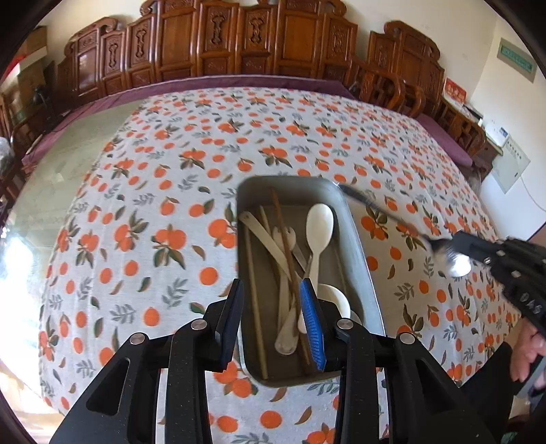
[request] Tell me the distance from the camera to the metal spoon located at 385,212.
(a) 29.8cm
(b) 58.6cm
[reply] a
[request] Tell me the distance from the camera to the grey metal tray located at 358,245.
(a) 19.7cm
(b) 5.2cm
(c) 10.1cm
[reply] a
[request] Tell me the distance from the camera to pixel 359,79.
(a) 86.1cm
(b) 52.5cm
[reply] a
[request] Tell me the distance from the camera to pixel 223,173.
(a) 30.5cm
(b) 48.1cm
(c) 19.4cm
[reply] a
[request] Tell me the distance from the camera to pixel 332,80.
(a) 197.2cm
(b) 50.4cm
(c) 390.1cm
(d) 99.7cm
[reply] d
[request] Tell me the distance from the camera to pixel 252,307.
(a) 2.6cm
(b) 10.1cm
(c) 20.1cm
(d) 5.1cm
[reply] c
